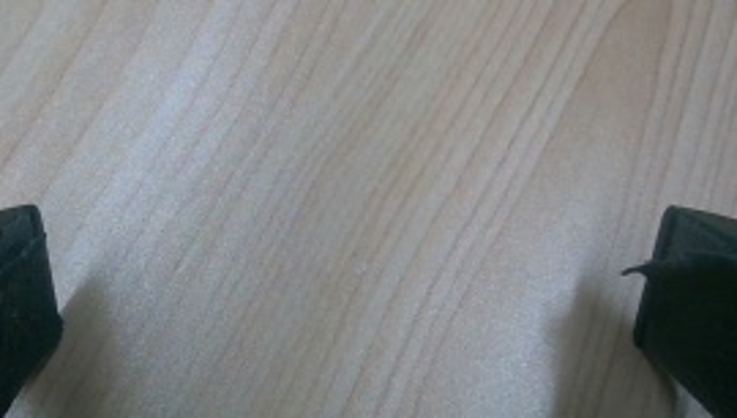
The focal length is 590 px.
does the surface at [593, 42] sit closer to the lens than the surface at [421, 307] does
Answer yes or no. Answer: no
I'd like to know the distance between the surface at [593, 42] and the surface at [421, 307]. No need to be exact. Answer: 7 centimeters
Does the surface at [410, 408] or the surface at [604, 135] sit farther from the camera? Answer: the surface at [604, 135]
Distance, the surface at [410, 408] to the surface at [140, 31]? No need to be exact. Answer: 9 centimeters
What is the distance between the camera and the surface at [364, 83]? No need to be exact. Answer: 12 centimeters
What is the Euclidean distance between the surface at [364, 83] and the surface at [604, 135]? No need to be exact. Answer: 5 centimeters
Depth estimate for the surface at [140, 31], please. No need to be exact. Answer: 12 centimeters
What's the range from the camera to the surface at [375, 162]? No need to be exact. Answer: 11 centimeters
